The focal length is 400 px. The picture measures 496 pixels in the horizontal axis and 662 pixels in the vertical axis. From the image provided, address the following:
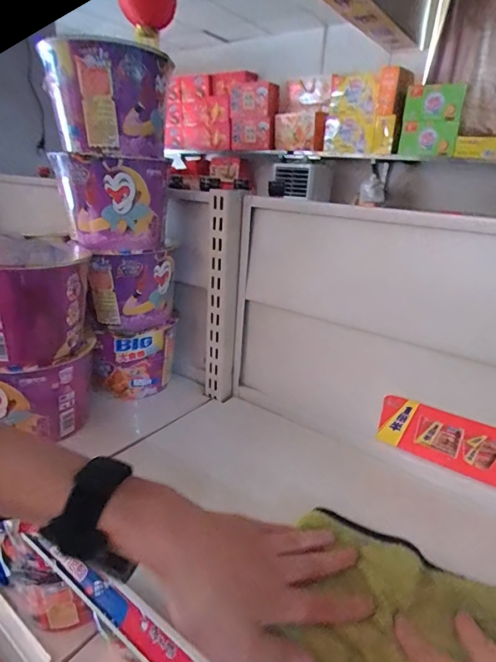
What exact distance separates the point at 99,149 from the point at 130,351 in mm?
250

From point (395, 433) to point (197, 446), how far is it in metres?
0.238

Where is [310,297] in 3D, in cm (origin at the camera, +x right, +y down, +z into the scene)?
(8.2, -4.4, 52.5)

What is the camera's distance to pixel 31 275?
390 mm

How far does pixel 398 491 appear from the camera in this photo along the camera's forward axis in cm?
46.3

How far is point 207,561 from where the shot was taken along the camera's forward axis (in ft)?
0.791

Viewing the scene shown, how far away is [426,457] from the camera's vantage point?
0.450 metres

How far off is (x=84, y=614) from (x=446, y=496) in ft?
1.537

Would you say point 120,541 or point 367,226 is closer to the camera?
point 120,541

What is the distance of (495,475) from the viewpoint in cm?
41.3

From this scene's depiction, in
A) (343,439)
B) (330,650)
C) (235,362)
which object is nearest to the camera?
(330,650)

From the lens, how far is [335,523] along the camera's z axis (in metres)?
0.363

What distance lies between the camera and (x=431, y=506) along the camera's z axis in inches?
17.31

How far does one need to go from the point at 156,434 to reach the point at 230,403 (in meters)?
0.122

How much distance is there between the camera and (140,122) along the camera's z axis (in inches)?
17.81

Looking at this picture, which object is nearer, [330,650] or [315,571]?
[330,650]

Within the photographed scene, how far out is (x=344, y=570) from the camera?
1.066 feet

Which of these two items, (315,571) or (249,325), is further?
(249,325)

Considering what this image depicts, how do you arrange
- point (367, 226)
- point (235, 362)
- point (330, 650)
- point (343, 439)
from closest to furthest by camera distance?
point (330, 650) → point (367, 226) → point (343, 439) → point (235, 362)

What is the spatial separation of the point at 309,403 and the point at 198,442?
0.503 feet

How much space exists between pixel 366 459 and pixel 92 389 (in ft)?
1.237

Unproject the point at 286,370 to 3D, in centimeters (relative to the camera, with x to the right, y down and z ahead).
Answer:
(5.3, 5.4, 55.2)

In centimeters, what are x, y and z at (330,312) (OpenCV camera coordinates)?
(10.8, -2.4, 52.8)
